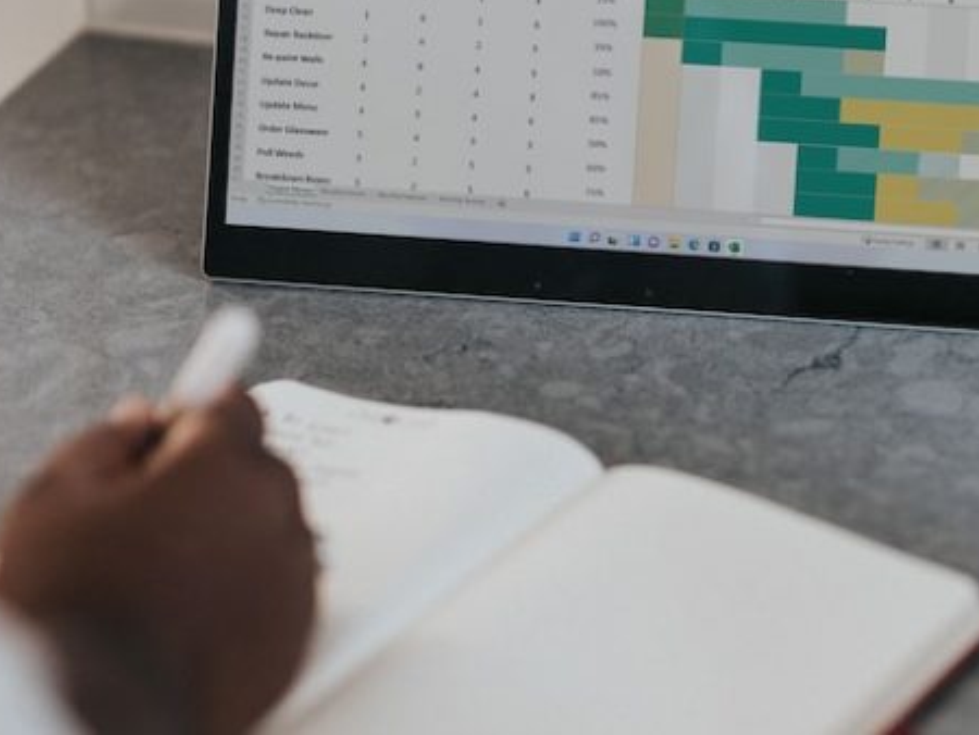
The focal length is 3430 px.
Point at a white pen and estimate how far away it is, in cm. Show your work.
Location: (216, 357)
Opposite edges: (177, 407), (251, 309)
Size in the image = sqrt((251 - 177)^2 + (407 - 309)^2) = 123 px
Actual size: about 3.6 cm
Distance = focal length * actual size / size in the image = 3430 * 3.6 / 123 = 100.4 cm
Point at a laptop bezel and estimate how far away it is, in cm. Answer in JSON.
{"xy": [621, 264], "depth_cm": 122.4}
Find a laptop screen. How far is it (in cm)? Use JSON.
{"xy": [679, 14], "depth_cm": 121.3}
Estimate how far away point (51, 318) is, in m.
1.221
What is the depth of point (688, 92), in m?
1.214
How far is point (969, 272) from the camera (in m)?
1.207
